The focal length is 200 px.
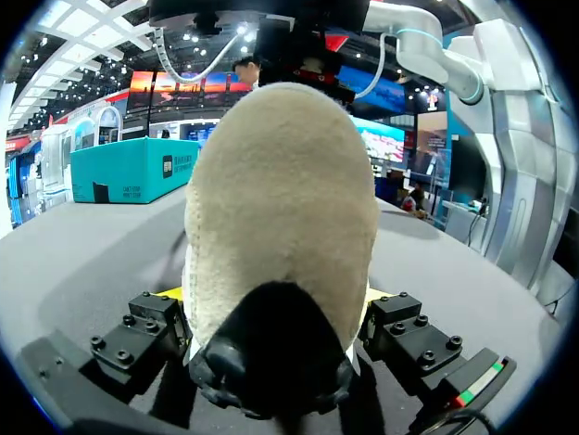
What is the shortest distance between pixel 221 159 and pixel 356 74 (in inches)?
118.63

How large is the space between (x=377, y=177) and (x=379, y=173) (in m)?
0.071

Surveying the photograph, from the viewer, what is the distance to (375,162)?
8.258 feet

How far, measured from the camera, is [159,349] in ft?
0.158

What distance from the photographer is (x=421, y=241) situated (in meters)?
0.260

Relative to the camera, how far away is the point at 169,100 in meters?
3.975

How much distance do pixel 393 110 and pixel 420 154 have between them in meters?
1.387

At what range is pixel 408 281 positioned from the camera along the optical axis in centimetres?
16.4

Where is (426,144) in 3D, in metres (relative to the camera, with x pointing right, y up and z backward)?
(2.811, 1.478, -3.079)

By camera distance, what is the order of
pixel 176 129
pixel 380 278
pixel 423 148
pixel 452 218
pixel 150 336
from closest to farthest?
pixel 150 336
pixel 380 278
pixel 452 218
pixel 423 148
pixel 176 129

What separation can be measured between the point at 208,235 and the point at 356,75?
3021 millimetres

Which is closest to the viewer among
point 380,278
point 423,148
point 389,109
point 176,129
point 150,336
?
point 150,336

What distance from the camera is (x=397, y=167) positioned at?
2.766 m

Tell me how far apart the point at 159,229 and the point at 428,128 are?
14.746 feet

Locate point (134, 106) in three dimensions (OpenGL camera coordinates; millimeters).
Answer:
(-4443, 3216, -3625)

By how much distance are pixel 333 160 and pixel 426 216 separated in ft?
11.551

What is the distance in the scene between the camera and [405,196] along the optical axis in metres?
3.208

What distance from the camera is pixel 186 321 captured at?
0.256ft

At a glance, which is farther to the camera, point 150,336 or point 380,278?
point 380,278

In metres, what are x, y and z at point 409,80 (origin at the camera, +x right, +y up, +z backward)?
(2.561, 2.882, -2.799)

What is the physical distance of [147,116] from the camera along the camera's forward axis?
385.2 centimetres

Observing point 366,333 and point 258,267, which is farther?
point 366,333
